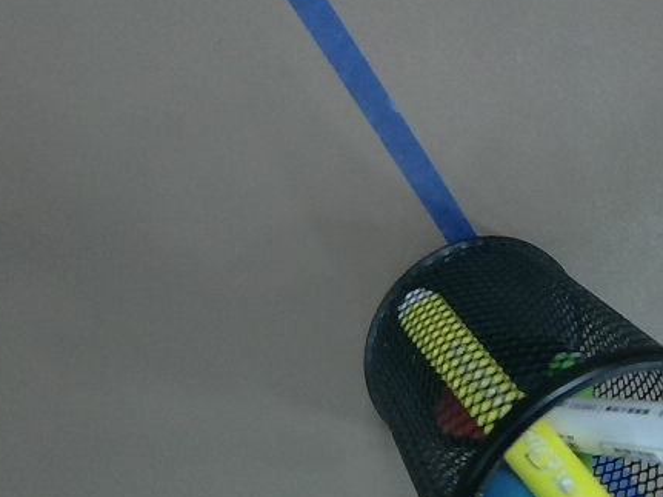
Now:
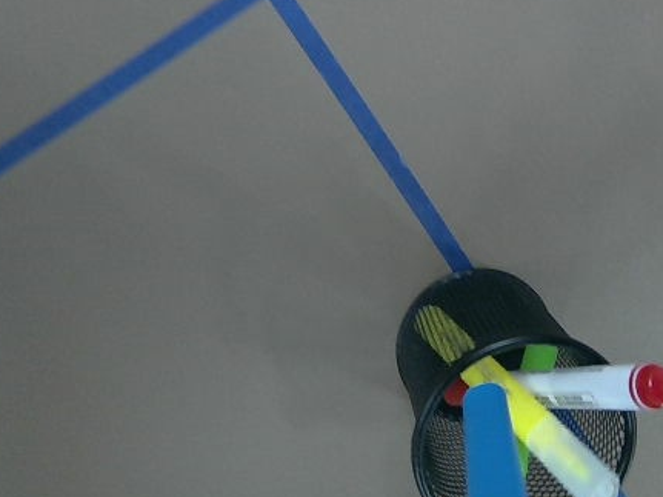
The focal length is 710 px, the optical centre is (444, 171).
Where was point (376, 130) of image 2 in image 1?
[353, 54]
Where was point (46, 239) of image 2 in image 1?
out of view
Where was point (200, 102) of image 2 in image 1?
[57, 3]
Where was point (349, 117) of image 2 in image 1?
[312, 34]
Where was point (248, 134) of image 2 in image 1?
[143, 59]
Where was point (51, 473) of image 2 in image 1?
out of view
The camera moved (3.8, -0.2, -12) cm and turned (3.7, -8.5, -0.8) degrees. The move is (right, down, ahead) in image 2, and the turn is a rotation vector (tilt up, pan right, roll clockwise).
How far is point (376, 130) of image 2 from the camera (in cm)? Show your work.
In image 1: (353, 54)
Lens distortion: small
With the camera's turn undone = (353, 54) rotated by (-3.7, 8.5, 0.8) degrees = (460, 101)
Parallax in x = 460 - 376 = 84 px
Pixels from centre = 460 - 444 = 16 px
Depth = (focal length * move right - pixels from centre * move ahead) / parallax = (710 * 3.8 - 16 * (-12)) / 84 = (2698 - (-192)) / 84 = 2890 / 84 = 34.4 cm
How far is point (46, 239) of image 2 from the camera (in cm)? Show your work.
In image 1: out of view, so can't triangulate
Estimated depth: about 32.4 cm
